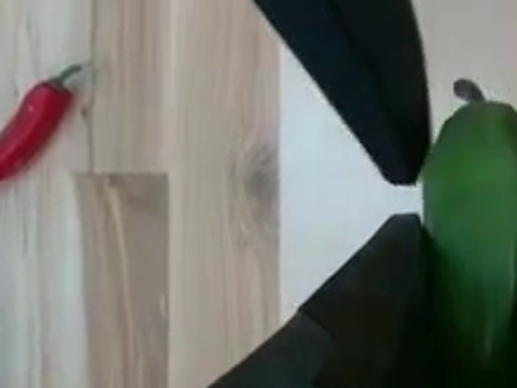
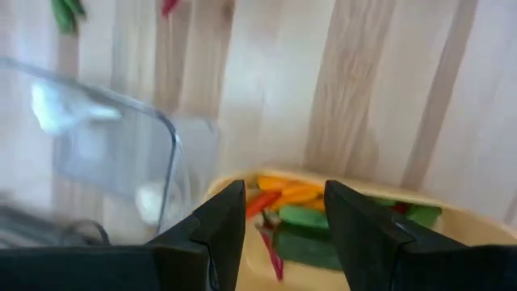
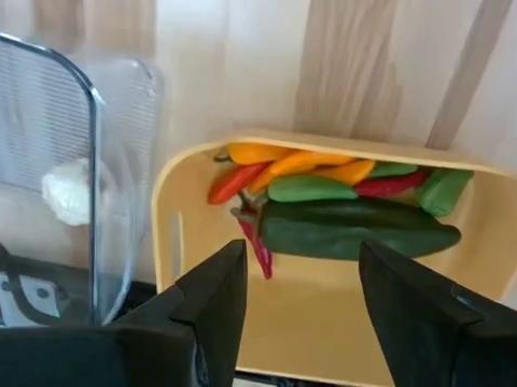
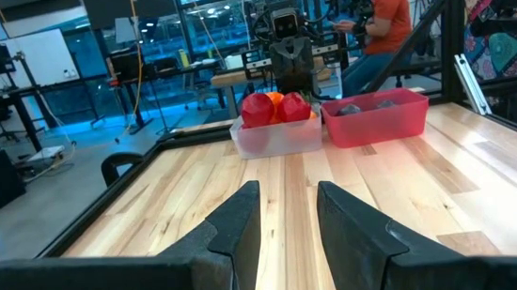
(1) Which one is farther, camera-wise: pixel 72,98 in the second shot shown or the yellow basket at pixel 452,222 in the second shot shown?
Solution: Pixel 72,98 in the second shot shown.
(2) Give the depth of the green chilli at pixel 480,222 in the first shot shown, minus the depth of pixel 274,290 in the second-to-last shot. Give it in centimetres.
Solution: -17 centimetres.
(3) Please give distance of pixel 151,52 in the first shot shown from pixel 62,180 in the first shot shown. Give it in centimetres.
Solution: 6 centimetres.
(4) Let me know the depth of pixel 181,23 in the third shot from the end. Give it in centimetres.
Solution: 25 centimetres.
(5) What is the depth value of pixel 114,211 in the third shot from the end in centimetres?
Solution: 31 centimetres.
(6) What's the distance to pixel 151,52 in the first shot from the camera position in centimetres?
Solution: 29 centimetres.
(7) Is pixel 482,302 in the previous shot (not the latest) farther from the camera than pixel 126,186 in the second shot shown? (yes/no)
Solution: No.
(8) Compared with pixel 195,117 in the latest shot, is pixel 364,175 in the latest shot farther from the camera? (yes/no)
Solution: No.
